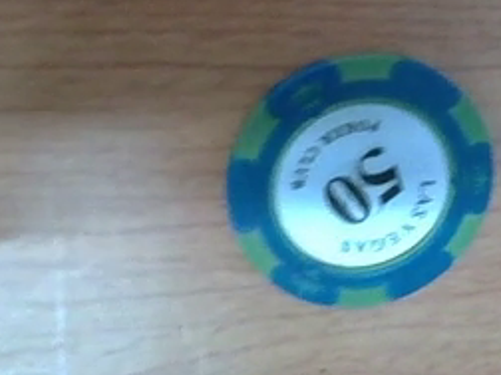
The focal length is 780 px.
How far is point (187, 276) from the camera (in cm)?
11.8
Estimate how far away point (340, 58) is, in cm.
11.1
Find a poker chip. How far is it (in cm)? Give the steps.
Position in the image: (358, 187)
Opposite edges: (229, 202), (492, 158)
Apparent size = sqrt((492 - 229)^2 + (202 - 158)^2) = 267 px
True size: about 4.0 cm
Distance = focal length * true size / apparent size = 780 * 4.0 / 267 = 11.7 cm
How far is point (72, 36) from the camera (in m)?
0.106
